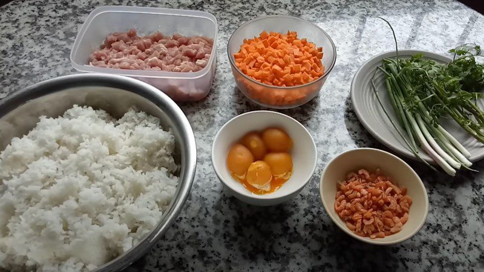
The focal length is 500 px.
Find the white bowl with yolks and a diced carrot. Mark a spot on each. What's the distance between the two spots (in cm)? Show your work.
White bowl with yolks: pixel (296, 153), depth ~ 61.9 cm
Diced carrot: pixel (279, 64), depth ~ 67.0 cm
Gap in the image plane ~ 11.8 cm
Depth gap = 67.0 - 61.9 = 5.1 cm
Distance = sqrt(gap in the image plane**2 + depth gap**2) = sqrt(11.8**2 + 5.1**2) = 12.9 cm
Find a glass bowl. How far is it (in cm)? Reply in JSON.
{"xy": [275, 91], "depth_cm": 65.5}
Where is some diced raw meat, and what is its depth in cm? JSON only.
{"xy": [153, 52], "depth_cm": 70.5}
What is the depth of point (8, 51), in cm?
74.4
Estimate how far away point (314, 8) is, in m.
0.846
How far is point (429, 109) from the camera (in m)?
0.669
